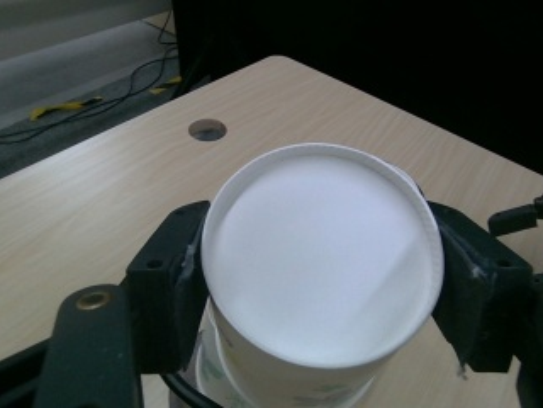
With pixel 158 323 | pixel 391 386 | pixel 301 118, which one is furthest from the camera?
pixel 301 118

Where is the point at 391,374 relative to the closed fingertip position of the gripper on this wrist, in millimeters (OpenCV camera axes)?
(83, 127, 175)

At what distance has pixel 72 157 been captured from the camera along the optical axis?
426mm

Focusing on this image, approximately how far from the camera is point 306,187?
87 millimetres

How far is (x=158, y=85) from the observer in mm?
1778

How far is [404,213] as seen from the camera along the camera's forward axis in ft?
0.27

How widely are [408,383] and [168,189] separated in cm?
29.4

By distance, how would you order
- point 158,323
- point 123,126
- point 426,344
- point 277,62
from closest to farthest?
point 158,323, point 426,344, point 123,126, point 277,62

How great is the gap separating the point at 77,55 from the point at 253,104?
5.374ft

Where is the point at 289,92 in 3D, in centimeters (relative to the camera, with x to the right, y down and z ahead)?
(2.8, -17.1, 56.6)

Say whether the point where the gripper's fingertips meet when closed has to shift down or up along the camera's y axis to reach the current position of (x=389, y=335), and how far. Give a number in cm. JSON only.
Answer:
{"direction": "down", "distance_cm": 1.8}

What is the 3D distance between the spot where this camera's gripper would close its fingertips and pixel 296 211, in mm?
30

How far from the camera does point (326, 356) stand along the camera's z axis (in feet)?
0.23

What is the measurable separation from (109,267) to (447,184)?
0.39 meters

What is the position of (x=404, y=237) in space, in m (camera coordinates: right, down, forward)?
(0.029, 0.007, 0.081)

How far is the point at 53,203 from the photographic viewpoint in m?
0.38

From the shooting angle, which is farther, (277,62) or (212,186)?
(277,62)

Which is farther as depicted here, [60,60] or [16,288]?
[60,60]

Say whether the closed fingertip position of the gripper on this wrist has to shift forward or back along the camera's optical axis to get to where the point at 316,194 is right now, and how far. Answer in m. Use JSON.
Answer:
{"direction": "back", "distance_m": 0.027}

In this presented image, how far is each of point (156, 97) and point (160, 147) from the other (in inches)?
54.49

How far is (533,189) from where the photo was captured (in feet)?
1.52

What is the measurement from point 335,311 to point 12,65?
2014mm

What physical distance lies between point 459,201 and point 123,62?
5.949 ft

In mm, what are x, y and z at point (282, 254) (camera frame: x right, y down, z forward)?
(2, 11, 80)

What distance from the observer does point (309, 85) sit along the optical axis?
1.923 ft

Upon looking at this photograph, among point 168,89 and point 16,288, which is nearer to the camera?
point 16,288

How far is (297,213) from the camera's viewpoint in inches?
3.31
